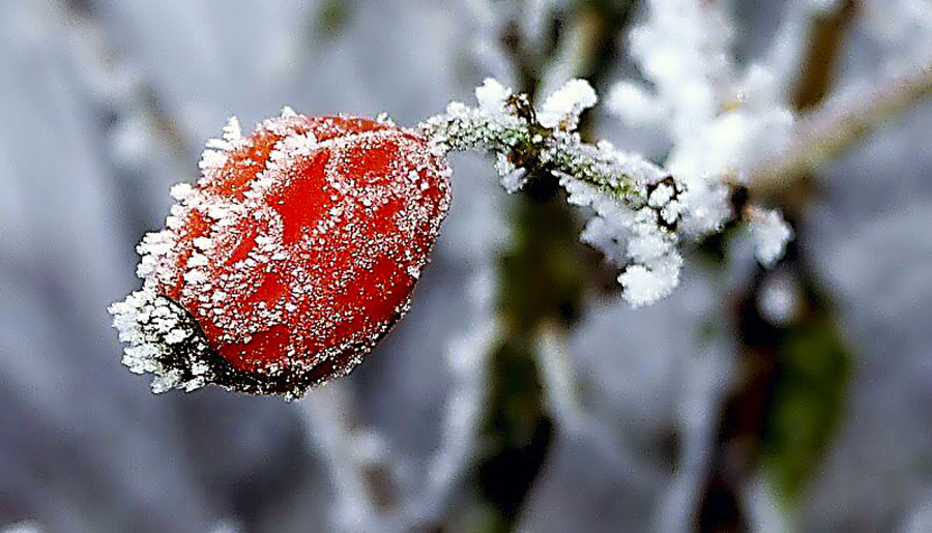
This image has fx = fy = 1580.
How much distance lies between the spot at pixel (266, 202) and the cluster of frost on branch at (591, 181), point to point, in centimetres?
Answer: 1.8 cm
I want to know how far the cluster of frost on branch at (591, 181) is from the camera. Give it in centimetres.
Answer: 8.3 cm
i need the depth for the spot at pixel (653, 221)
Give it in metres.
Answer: 0.085 m
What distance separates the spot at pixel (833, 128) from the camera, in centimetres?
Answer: 11.2 cm
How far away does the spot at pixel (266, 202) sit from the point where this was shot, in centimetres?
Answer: 7.6 cm
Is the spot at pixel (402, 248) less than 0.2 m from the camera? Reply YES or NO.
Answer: YES
